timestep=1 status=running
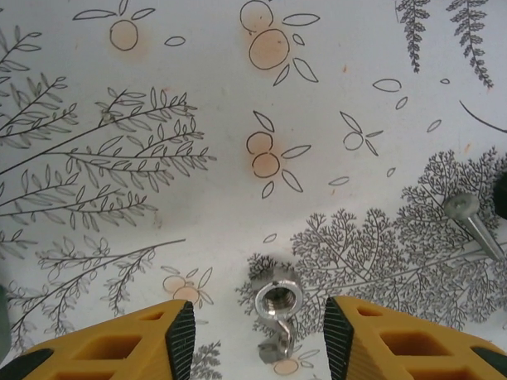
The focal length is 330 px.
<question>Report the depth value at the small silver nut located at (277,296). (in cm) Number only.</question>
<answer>12.5</answer>
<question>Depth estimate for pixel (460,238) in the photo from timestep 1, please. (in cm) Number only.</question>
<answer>13.2</answer>
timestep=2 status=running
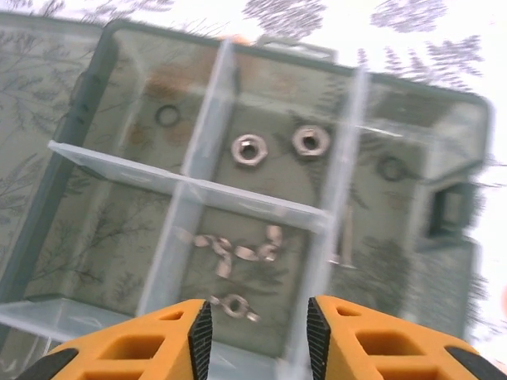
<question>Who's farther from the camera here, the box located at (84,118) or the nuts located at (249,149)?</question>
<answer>nuts</answer>
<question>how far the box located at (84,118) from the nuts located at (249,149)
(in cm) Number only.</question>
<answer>9.1</answer>
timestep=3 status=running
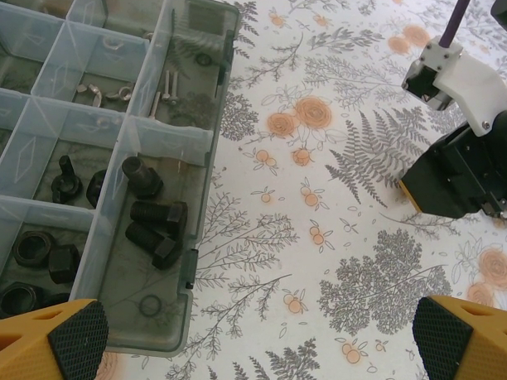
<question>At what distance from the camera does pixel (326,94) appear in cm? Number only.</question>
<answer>35.5</answer>
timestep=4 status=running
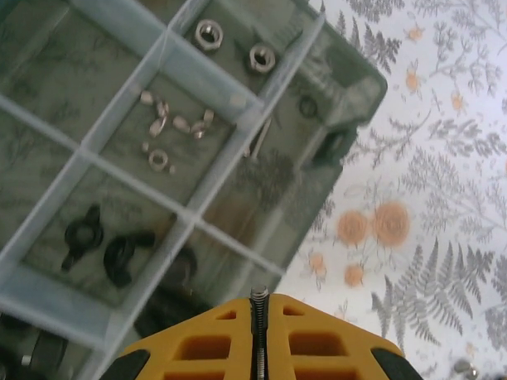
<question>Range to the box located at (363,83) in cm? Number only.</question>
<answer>23.2</answer>
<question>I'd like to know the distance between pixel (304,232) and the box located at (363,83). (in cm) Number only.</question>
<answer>11.7</answer>
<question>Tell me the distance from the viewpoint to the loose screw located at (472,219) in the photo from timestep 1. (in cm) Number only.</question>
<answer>12.1</answer>
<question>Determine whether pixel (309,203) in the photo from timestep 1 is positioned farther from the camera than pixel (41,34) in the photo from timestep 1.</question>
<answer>Yes.</answer>
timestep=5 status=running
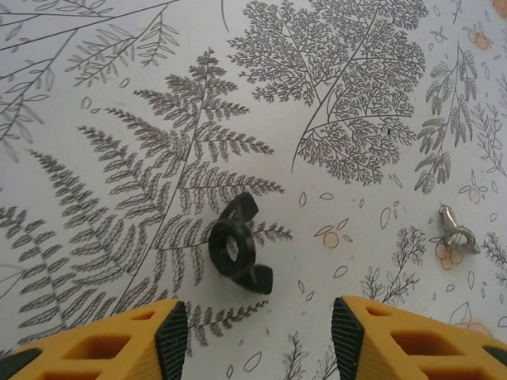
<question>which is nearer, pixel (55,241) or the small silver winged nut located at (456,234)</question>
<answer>pixel (55,241)</answer>
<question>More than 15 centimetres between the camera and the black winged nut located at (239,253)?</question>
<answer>No.</answer>
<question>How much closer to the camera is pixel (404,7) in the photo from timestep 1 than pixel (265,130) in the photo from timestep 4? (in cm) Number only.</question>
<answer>13.9</answer>
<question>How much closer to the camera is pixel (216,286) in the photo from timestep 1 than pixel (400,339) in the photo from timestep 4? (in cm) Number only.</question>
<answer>15.8</answer>
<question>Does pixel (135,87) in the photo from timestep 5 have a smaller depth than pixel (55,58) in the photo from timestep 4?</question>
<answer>Yes.</answer>
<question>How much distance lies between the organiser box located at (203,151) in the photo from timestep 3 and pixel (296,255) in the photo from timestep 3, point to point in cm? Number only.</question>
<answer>11.7</answer>
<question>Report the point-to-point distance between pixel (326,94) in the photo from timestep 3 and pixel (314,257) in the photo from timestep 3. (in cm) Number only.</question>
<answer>18.1</answer>
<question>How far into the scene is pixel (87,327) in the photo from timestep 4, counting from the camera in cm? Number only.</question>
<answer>16.0</answer>
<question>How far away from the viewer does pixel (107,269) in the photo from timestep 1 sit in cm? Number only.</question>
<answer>12.1</answer>
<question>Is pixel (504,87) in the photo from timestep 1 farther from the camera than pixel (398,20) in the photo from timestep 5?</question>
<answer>No.</answer>
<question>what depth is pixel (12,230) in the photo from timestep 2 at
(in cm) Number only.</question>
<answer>19.3</answer>
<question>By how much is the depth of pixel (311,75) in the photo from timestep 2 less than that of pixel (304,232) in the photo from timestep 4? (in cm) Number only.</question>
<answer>3.0</answer>
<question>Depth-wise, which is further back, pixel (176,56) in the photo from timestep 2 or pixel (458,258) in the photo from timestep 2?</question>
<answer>pixel (176,56) in the photo from timestep 2</answer>
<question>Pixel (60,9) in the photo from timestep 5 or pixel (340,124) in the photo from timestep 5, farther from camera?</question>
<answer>pixel (340,124) in the photo from timestep 5</answer>
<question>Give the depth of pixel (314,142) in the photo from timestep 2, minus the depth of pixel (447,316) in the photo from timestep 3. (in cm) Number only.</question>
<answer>12.2</answer>
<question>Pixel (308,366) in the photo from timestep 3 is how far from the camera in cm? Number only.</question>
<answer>24.5</answer>
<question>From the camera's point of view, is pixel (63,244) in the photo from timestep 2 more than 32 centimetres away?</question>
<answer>No.</answer>
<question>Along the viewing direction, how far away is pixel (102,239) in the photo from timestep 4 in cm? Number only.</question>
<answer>20.1</answer>
